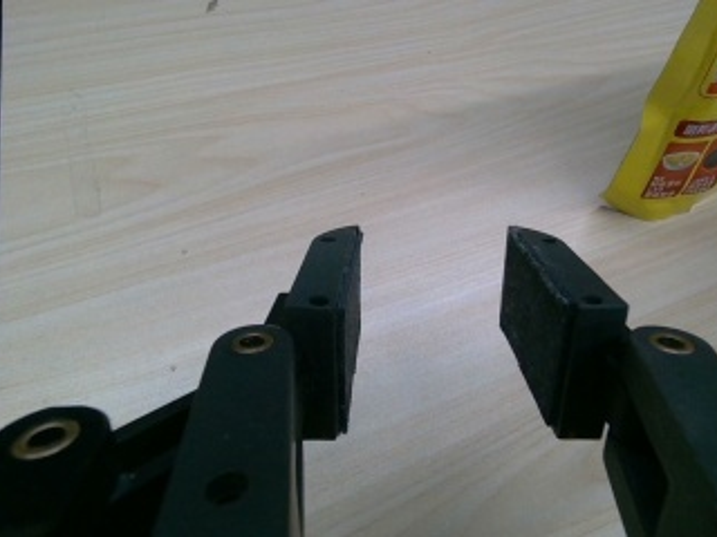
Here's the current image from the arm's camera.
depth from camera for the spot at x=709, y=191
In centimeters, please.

19.6

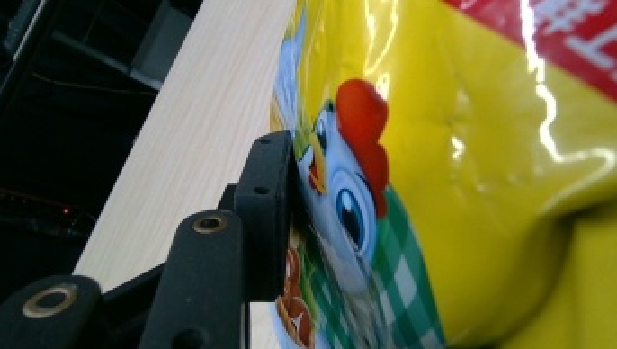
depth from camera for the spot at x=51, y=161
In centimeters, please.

166.6

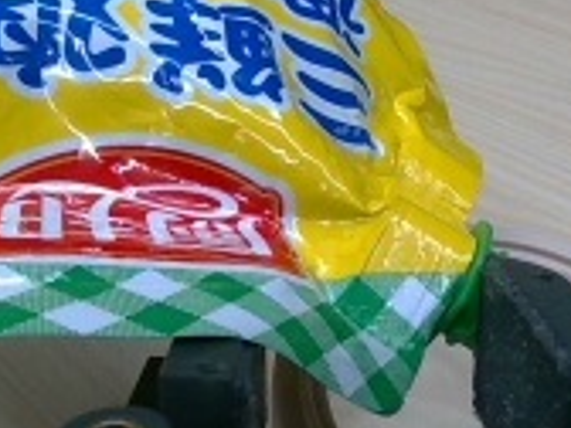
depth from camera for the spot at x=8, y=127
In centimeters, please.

8.5

